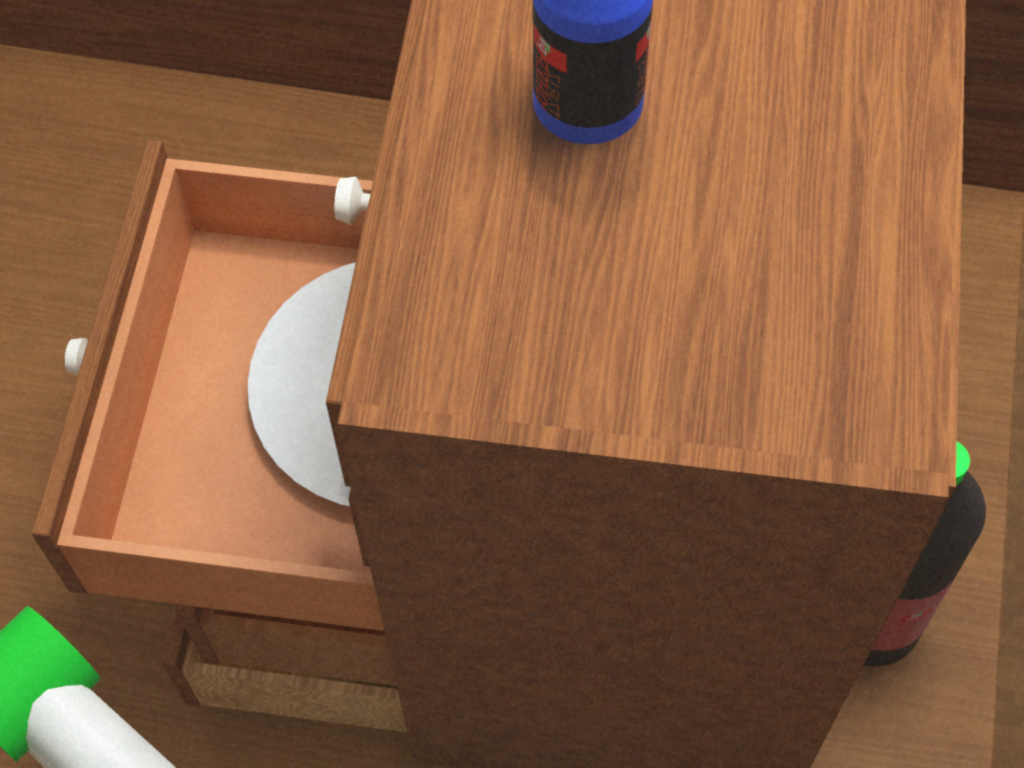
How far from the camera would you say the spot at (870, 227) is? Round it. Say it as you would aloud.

Ninety-one centimetres.

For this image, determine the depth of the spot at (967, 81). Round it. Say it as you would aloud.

One hundred fifty-three centimetres.

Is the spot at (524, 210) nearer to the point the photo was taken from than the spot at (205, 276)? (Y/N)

Y.

